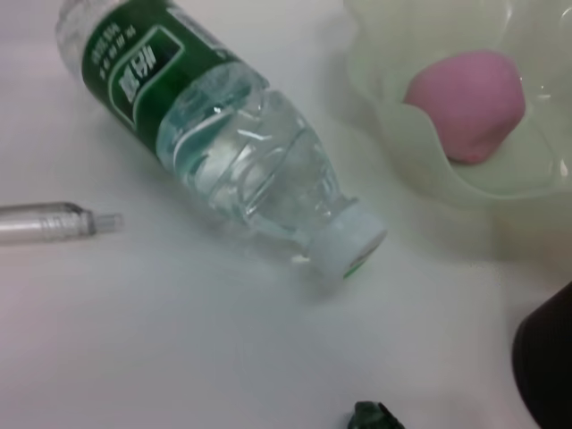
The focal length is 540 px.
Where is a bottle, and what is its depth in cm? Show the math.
Pixel: (231, 138)
Endpoints: (174, 174), (265, 79)
Apparent size = √((265 − 174)² + (174 − 79)²) = 132 px
Physical size ≈ 5.8 cm
Depth = focal length × physical size / apparent size = 540 × 5.8 / 132 = 23.7 cm
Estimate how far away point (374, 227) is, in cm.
21.4
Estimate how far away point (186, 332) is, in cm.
21.6
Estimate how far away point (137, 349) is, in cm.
20.7
